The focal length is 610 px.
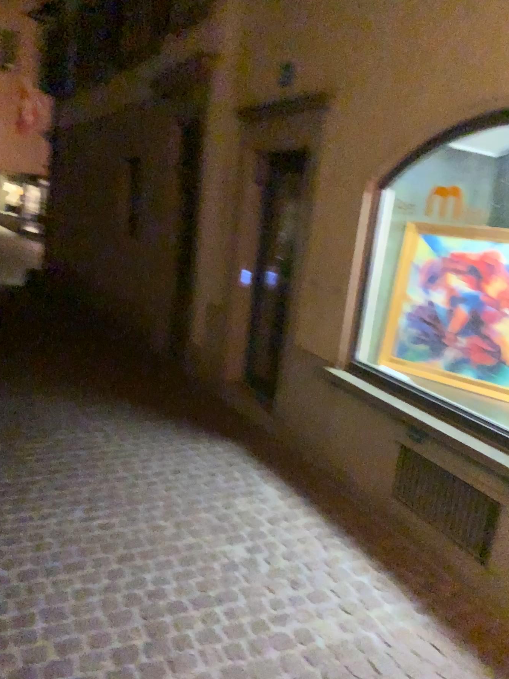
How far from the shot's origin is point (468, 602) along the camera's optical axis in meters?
2.67

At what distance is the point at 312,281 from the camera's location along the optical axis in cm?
419

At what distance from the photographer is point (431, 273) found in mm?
3658

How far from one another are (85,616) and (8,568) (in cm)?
51

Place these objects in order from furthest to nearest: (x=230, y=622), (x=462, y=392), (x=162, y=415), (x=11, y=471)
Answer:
(x=162, y=415) → (x=11, y=471) → (x=462, y=392) → (x=230, y=622)

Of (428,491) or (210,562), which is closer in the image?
(210,562)

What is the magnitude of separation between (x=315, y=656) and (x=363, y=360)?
1859 mm

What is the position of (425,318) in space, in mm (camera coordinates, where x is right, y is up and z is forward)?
(1036, 127, 3687)

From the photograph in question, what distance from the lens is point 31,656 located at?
217cm

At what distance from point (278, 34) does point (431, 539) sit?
3756mm

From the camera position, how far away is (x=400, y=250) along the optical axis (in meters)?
3.72

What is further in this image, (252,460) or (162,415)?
(162,415)

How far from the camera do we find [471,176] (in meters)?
3.72

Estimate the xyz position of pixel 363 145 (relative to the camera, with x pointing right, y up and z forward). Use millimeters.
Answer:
(645, 1148, 3592)

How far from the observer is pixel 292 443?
4323 mm

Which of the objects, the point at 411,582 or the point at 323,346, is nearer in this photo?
the point at 411,582

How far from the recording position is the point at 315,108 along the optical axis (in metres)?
4.06

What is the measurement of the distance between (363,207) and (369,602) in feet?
6.99

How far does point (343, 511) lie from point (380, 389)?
2.33 feet

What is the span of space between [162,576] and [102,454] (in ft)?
4.82

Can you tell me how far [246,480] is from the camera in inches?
147

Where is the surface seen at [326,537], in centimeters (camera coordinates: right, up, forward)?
(37, -101, 312)

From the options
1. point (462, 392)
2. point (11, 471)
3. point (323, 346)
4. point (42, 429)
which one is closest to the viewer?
point (462, 392)
